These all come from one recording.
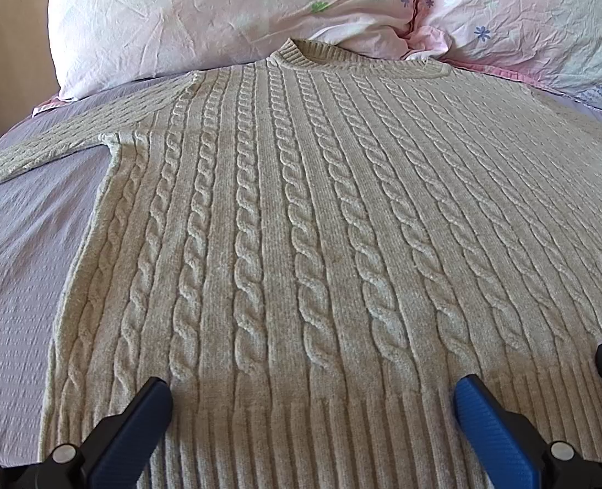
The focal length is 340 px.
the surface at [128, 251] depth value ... 15.2cm.
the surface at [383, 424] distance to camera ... 9.3cm.
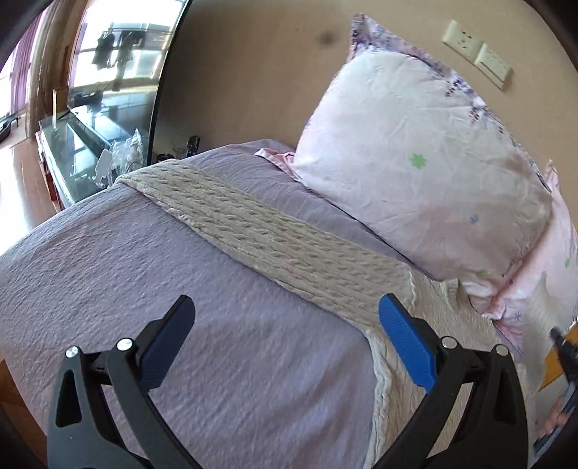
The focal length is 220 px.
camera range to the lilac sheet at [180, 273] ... 17.3cm.
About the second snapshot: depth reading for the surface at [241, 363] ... 14.1cm.
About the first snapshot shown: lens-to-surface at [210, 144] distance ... 22.2cm.
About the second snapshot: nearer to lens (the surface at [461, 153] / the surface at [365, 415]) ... The surface at [365, 415].
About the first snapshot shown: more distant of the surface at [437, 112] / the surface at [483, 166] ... The surface at [437, 112].
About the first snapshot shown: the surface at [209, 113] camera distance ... 26.5cm.
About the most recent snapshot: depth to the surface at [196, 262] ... 18.9cm.
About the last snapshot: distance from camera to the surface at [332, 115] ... 31.7cm.
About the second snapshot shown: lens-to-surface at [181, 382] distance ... 11.1cm.
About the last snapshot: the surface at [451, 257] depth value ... 29.7cm.
